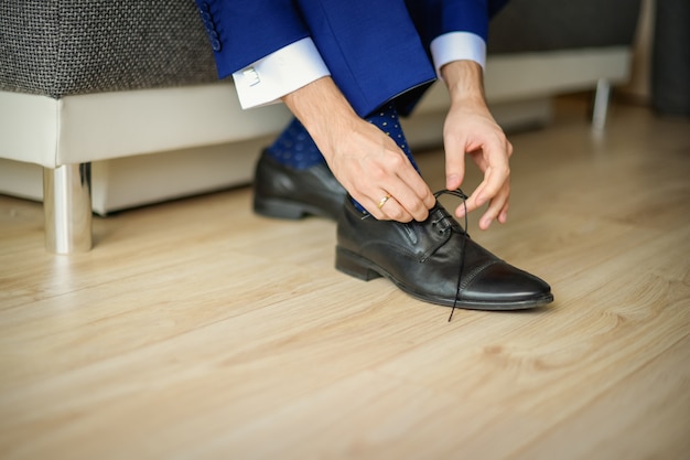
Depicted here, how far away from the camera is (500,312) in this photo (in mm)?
879

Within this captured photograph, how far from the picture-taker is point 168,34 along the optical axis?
3.45ft

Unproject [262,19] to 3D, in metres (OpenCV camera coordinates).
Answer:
(-0.09, -0.23, 0.85)

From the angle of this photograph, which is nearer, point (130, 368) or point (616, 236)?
point (130, 368)

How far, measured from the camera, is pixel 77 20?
36.4 inches

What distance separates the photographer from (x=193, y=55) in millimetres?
1109

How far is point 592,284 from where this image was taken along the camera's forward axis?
0.99 m

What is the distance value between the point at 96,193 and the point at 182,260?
241mm

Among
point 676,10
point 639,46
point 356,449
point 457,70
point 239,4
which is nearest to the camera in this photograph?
point 356,449

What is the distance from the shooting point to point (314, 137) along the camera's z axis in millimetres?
898

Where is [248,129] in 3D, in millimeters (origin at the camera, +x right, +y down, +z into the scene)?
(-156, -162, 1270)

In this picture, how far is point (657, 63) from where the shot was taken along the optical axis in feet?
8.55

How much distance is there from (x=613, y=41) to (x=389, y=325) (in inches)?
70.3

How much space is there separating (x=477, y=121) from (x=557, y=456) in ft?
1.47

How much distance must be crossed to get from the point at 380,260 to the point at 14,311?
0.41 metres

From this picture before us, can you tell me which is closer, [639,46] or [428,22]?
[428,22]

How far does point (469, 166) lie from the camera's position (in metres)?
1.74

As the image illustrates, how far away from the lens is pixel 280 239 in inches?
45.6

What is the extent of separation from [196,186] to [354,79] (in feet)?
1.77

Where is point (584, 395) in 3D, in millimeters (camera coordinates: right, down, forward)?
(208, 143, 681)

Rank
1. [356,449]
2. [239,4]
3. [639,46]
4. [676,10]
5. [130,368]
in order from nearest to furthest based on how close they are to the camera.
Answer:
[356,449] → [130,368] → [239,4] → [676,10] → [639,46]

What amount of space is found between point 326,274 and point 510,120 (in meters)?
1.35

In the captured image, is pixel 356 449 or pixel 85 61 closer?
pixel 356 449
